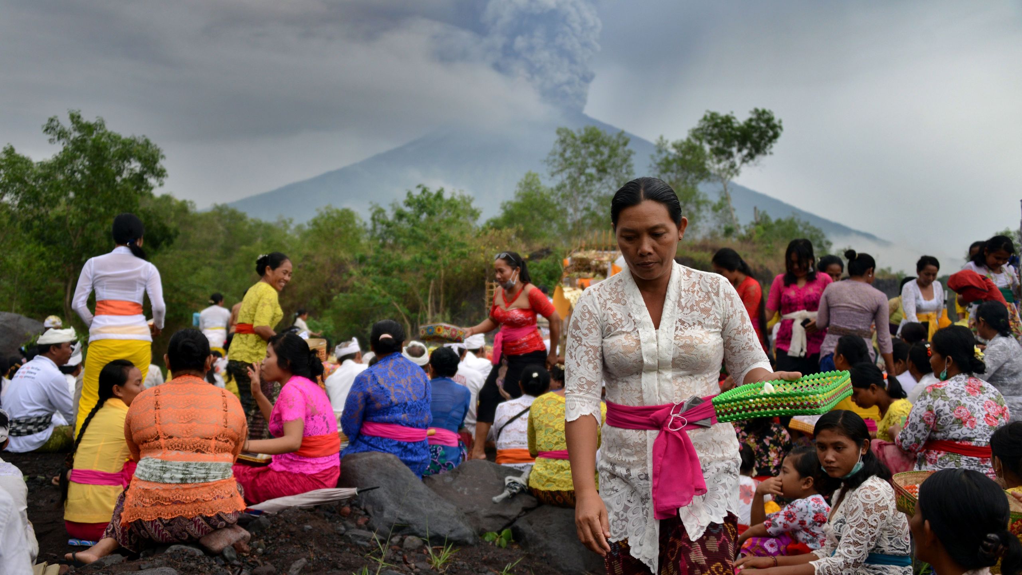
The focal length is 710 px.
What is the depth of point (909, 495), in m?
3.059
